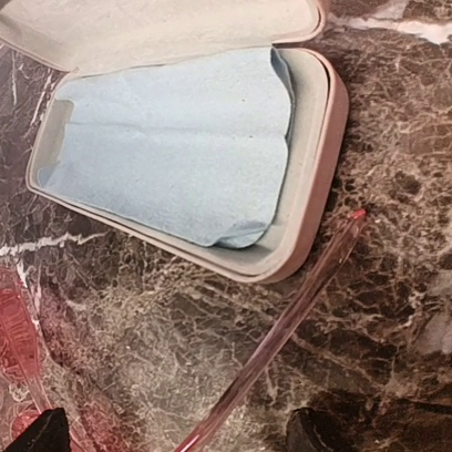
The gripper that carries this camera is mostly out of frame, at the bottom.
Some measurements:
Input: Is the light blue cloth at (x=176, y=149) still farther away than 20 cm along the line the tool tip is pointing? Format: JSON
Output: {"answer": false}
